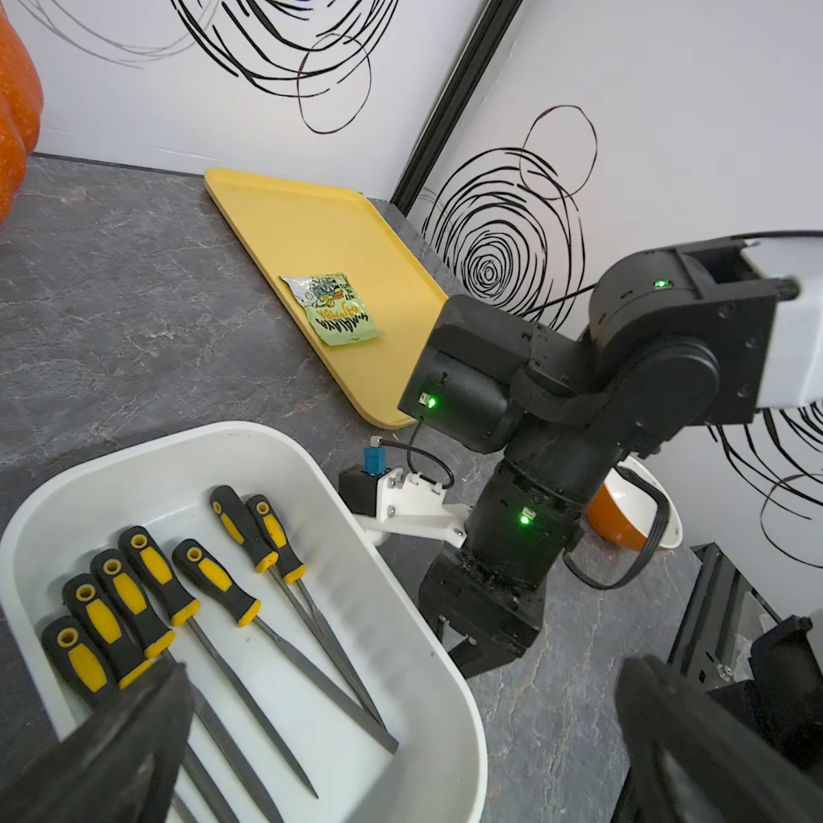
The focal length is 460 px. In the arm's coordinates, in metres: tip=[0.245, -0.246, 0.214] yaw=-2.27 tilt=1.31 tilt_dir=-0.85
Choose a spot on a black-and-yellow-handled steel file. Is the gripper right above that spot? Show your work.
Black-and-yellow-handled steel file: pixel (195, 561)
Going straight down, the gripper lands at: (188, 814)
Offset right in the image ≈ -0.035 m
Offset up in the image ≈ 0.108 m
Image right, in the arm's axes = (cos(yaw), sin(yaw)) = (cos(-2.27), sin(-2.27)) = (-0.644, -0.765)
Image up, in the arm's axes = (-sin(yaw), cos(yaw)) = (0.765, -0.644)
Move = offset right × image right + offset up × image up = -0.035 × (-0.644, -0.765) + 0.108 × (0.765, -0.644) = (0.105, -0.043) m
Target = tip + move = (0.245, -0.246) + (0.105, -0.043) = (0.350, -0.289) m
Distance to move = √(0.105² + (-0.043)²) = 0.113 m
Lined up (within 0.02 m)? 0.113 ≥ 0.02, so no
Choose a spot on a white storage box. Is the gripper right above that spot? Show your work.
White storage box: pixel (149, 484)
Going straight down, the gripper lands at: (188, 814)
Offset right in the image ≈ -0.073 m
Offset up in the image ≈ 0.136 m
Image right, in the arm's axes = (cos(yaw), sin(yaw)) = (cos(-2.27), sin(-2.27)) = (-0.644, -0.765)
Image up, in the arm's axes = (-sin(yaw), cos(yaw)) = (0.765, -0.644)
Move = offset right × image right + offset up × image up = -0.073 × (-0.644, -0.765) + 0.136 × (0.765, -0.644) = (0.151, -0.032) m
Target = tip + move = (0.245, -0.246) + (0.151, -0.032) = (0.396, -0.278) m
Distance to move = √(0.151² + (-0.032)²) = 0.154 m
Lined up (within 0.02 m)? 0.154 ≥ 0.02, so no
